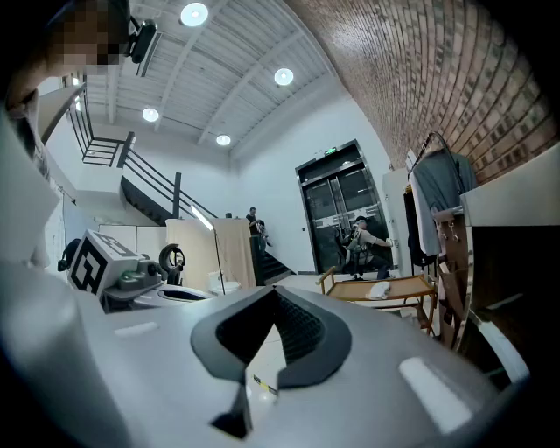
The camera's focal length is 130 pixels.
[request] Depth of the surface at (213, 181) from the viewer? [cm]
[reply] 460.8 cm.
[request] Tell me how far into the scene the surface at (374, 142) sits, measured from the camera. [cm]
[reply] 251.5 cm.
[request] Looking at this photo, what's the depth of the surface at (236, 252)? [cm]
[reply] 297.1 cm.
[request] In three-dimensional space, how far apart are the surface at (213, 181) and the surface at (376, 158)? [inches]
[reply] 204.9 in.
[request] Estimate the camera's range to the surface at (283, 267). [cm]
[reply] 400.5 cm.
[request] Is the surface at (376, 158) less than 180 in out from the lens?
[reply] Yes.
